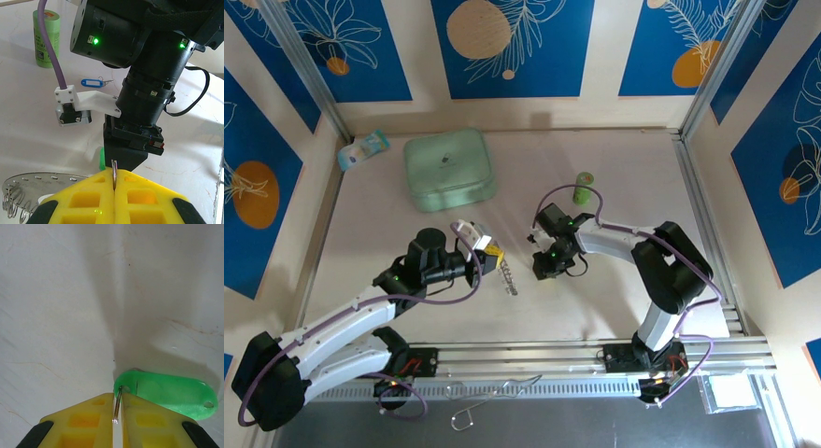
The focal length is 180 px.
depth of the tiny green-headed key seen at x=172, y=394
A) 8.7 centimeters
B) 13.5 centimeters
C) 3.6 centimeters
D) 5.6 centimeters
A
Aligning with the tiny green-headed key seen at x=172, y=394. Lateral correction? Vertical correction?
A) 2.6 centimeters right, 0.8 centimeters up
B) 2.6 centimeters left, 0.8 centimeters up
A
